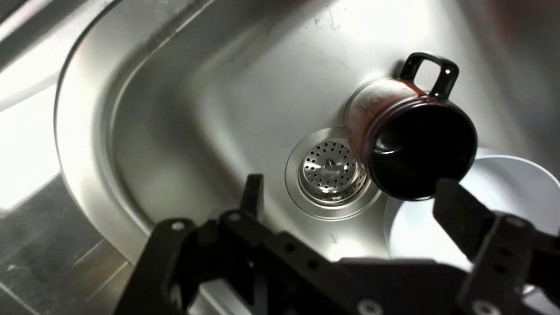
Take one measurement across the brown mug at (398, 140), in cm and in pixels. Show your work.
True size ≈ 8.7 cm
Edges: (361, 165), (454, 104)
Size in pixels = sqrt((454 - 361)^2 + (165 - 104)^2) = 111 px
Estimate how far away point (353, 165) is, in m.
0.361
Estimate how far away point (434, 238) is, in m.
0.374
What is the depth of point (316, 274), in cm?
8.0
